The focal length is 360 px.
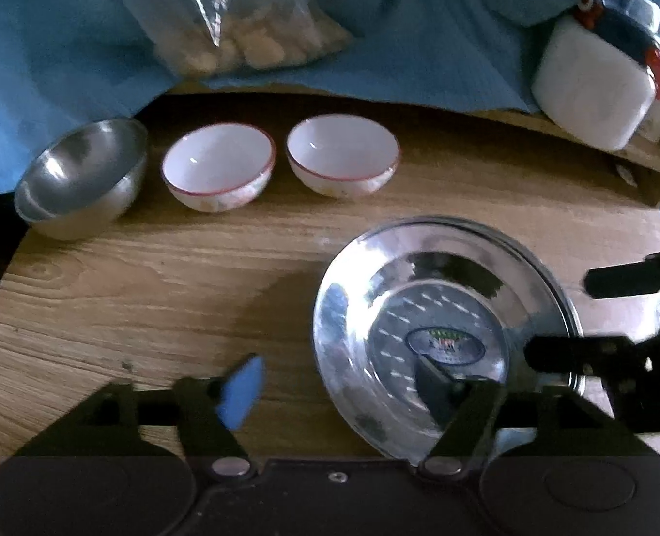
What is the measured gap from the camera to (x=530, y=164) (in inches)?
12.80

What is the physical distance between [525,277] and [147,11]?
0.308 metres

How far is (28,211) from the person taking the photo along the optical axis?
0.198 metres

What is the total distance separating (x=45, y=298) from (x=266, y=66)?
24.4 cm

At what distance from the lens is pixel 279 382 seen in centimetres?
19.6

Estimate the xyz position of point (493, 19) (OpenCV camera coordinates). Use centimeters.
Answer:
(13.7, -21.2, 23.2)

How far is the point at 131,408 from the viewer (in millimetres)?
76

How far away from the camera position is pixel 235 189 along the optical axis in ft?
0.753

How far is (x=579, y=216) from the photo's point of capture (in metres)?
0.289

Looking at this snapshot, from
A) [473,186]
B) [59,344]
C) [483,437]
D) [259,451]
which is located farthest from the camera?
[473,186]

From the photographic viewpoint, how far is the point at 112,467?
0.050 meters

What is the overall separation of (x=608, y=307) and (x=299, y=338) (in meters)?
0.248

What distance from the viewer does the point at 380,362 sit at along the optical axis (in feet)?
0.592

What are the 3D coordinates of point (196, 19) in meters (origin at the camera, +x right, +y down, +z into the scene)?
(-0.095, -0.176, 0.200)

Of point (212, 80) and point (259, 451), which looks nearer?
point (259, 451)

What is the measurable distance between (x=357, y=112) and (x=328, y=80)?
9.4cm

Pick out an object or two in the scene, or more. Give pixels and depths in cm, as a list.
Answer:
- counter (164, 290): 22.3 cm
- top plate (373, 329): 18.5 cm
- steel bowl (80, 179): 24.2 cm

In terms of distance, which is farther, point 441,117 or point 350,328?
point 441,117
